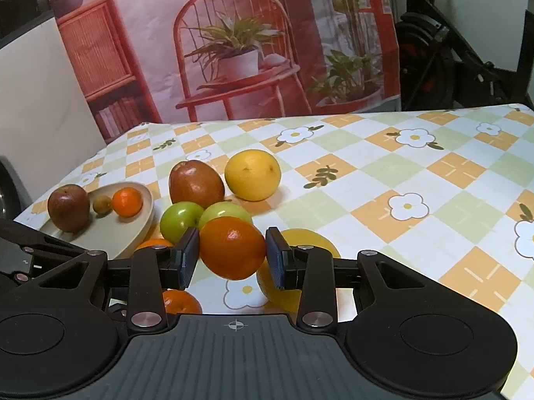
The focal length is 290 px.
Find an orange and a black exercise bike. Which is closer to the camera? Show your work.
Orange: pixel (231, 244), depth ≈ 14.0 cm
Black exercise bike: pixel (441, 70), depth ≈ 94.1 cm
Compare the depths: 14.0 < 94.1
Closer to the camera: orange
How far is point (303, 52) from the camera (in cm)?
98.5
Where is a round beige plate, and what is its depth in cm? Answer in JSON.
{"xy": [110, 234], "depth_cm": 32.9}
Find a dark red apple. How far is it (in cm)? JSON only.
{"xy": [69, 202], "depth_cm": 33.4}
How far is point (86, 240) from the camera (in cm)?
32.9
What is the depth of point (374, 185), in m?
0.278
